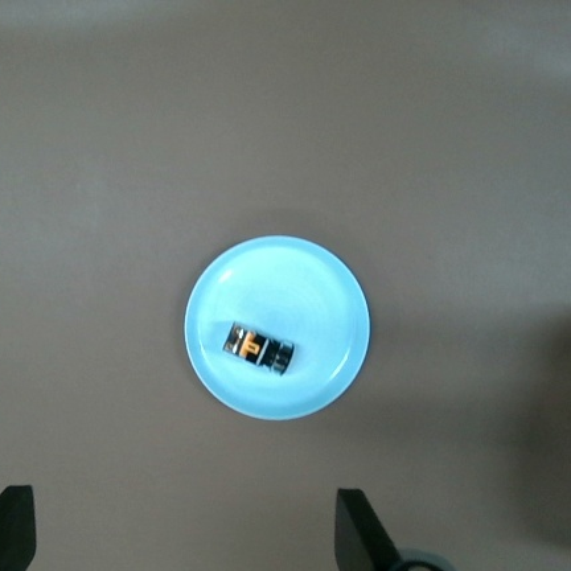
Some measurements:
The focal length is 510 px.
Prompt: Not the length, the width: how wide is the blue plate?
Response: 187 mm

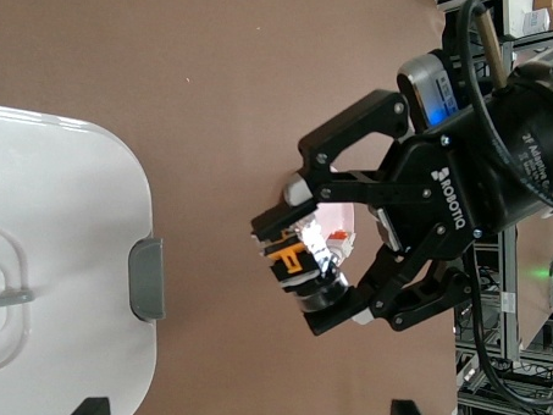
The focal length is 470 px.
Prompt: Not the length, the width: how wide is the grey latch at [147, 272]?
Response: 25 mm

